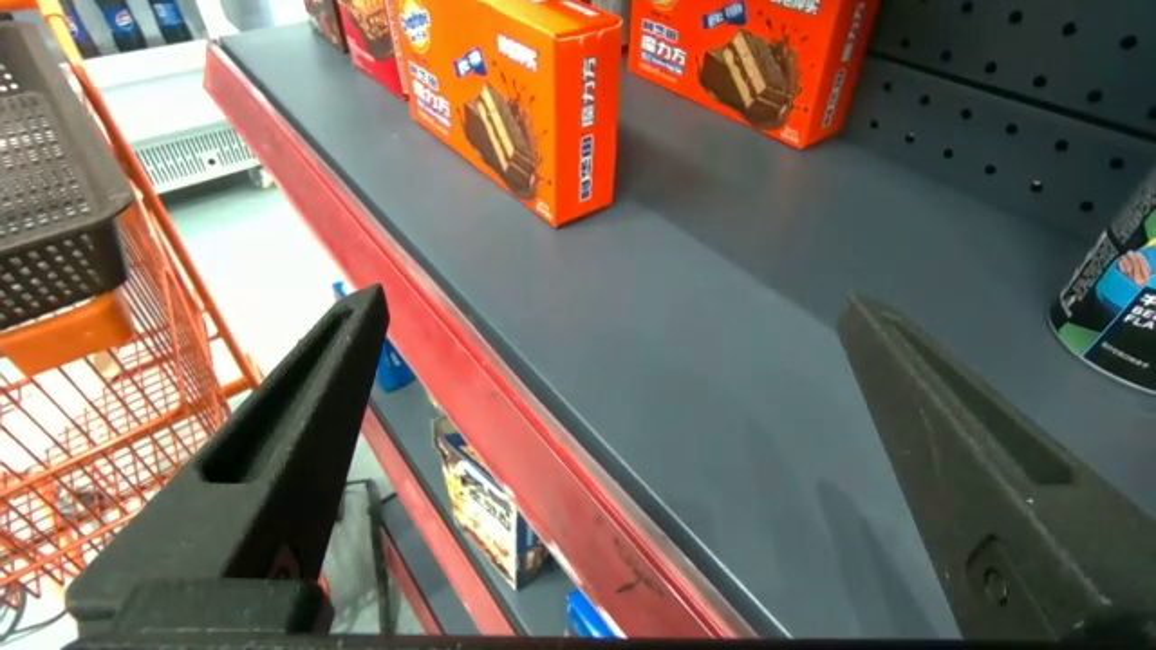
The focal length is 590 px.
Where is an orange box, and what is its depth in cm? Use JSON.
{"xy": [761, 56], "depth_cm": 41.1}
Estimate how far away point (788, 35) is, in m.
0.388
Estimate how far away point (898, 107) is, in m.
0.395
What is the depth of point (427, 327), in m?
0.330
